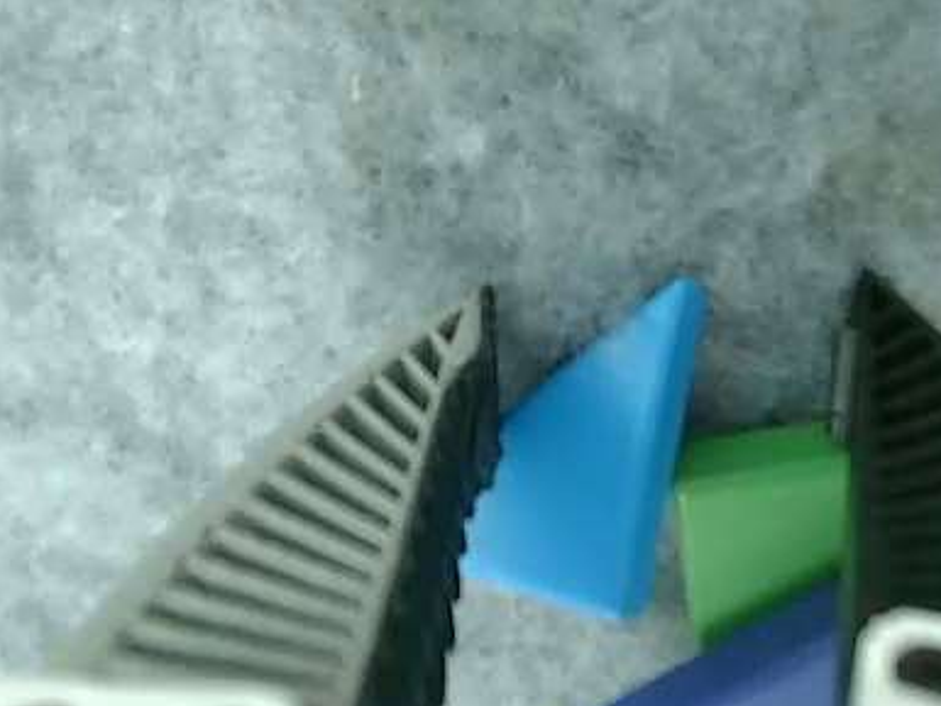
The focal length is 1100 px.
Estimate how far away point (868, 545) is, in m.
0.09
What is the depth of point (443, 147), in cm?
11.0
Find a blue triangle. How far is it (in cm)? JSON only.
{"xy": [563, 531], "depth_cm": 11.7}
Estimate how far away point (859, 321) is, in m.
0.11
